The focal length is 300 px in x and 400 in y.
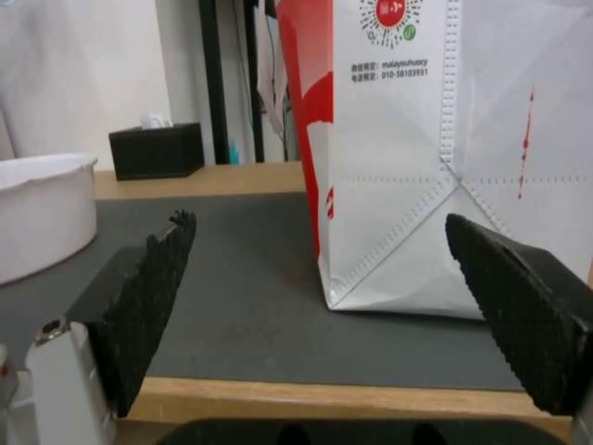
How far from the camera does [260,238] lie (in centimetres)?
45.8

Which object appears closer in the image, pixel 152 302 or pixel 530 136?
pixel 152 302

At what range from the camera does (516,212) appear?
248mm

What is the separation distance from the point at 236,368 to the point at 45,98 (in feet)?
3.345

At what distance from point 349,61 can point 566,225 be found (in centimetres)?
20.7

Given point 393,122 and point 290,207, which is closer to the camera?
point 393,122

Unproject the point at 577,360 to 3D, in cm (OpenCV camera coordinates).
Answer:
(6.7, 2.5, 7.1)

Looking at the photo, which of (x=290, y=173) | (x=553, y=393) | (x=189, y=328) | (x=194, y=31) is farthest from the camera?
(x=194, y=31)

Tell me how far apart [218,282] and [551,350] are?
334 millimetres

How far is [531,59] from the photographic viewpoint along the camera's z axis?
8.75 inches

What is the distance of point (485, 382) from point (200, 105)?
105.0 cm

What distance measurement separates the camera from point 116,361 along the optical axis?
0.075 m

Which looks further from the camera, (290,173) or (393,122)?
(290,173)

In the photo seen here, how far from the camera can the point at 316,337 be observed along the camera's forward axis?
290mm

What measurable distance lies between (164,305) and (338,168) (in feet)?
0.687

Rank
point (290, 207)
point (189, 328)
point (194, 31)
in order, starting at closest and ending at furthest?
point (189, 328) < point (290, 207) < point (194, 31)

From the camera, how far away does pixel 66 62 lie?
0.867 meters

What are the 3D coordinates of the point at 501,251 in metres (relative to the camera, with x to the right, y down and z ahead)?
(0.064, 0.007, 0.093)

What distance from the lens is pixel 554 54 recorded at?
0.718 ft

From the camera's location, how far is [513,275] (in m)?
0.088

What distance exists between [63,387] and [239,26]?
1.475 m

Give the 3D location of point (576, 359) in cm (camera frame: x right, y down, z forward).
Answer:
(6.7, 2.5, 7.1)

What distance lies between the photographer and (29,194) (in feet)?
1.200
